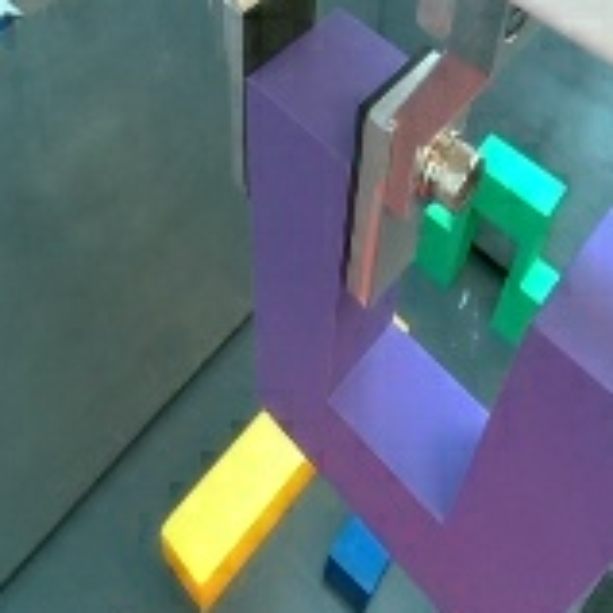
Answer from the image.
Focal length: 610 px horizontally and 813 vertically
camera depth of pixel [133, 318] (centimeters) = 40.7
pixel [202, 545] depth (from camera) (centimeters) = 34.7
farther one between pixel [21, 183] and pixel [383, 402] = pixel [21, 183]
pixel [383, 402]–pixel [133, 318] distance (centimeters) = 27.4
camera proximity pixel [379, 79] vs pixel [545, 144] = pixel [379, 79]
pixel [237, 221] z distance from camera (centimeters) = 46.0
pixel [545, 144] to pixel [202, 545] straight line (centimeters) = 35.4
